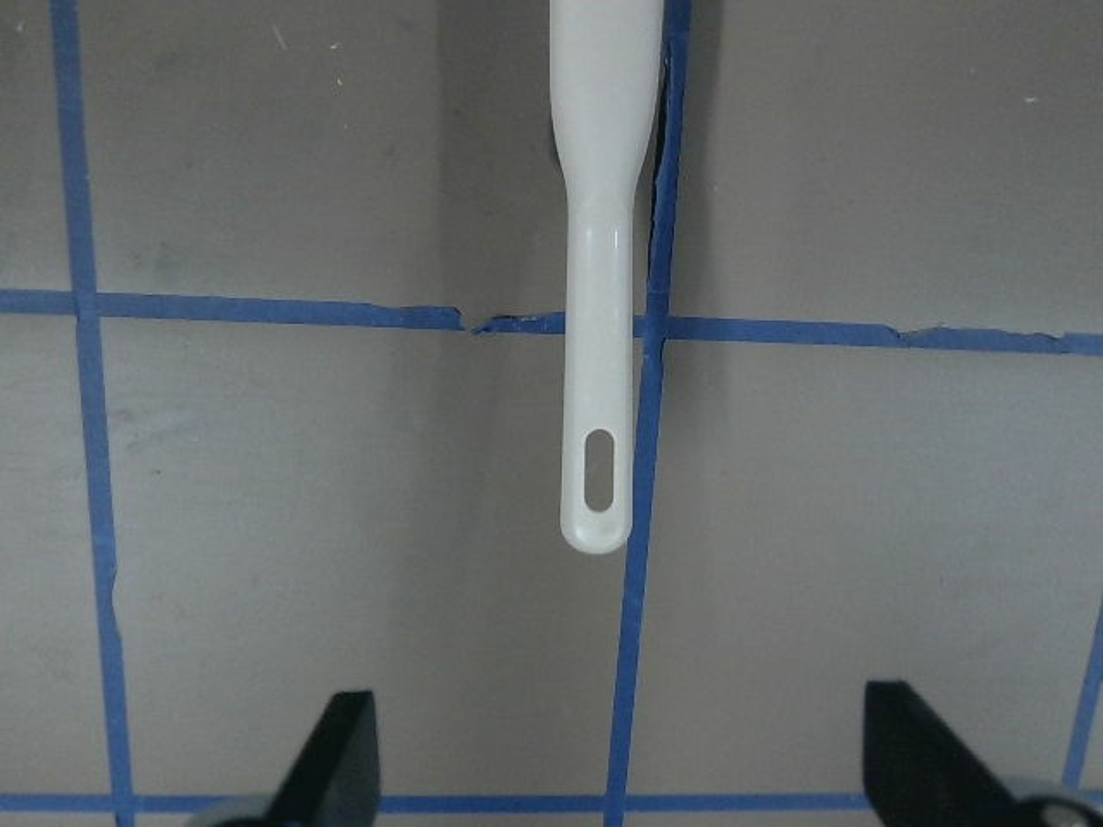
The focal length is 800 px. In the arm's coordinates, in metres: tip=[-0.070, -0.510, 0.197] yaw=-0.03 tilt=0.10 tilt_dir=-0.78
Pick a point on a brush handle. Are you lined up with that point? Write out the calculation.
Brush handle: pixel (607, 42)
Spot straight below the gripper: (568, 530)
Gap right in the picture ≈ 0.018 m
Gap up in the picture ≈ 0.163 m
Picture right, in the arm's axes = (cos(yaw), sin(yaw)) = (cos(-0.03), sin(-0.03)) = (1.000, -0.030)
Picture up, in the arm's axes = (-sin(yaw), cos(yaw)) = (0.030, 1.000)
Move = gap right × picture right + gap up × picture up = 0.018 × (1.000, -0.030) + 0.163 × (0.030, 1.000) = (0.023, 0.162) m
New position = tip + move = (-0.070, -0.510) + (0.023, 0.162) = (-0.047, -0.348) m
Distance to move = √(0.023² + 0.162²) = 0.164 m
Lined up (within 0.02 m)? 0.164 ≥ 0.02, so no
